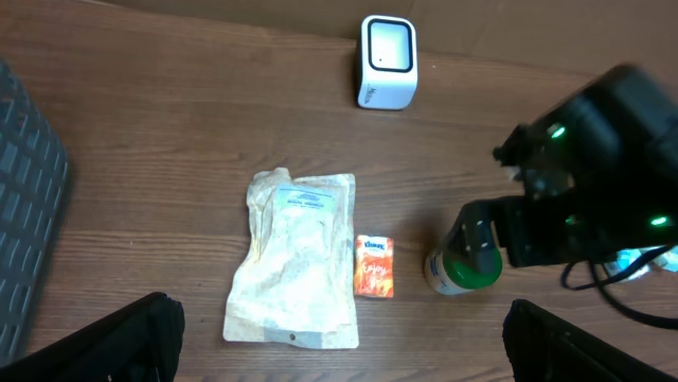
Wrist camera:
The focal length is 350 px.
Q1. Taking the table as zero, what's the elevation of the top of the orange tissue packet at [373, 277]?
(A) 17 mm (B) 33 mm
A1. (B)

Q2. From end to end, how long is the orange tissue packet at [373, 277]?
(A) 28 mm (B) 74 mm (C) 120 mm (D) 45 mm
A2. (B)

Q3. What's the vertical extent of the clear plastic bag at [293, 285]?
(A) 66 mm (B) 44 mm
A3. (B)

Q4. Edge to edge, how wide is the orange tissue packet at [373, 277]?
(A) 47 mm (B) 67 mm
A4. (A)

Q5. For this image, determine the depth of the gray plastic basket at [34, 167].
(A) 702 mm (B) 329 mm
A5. (B)

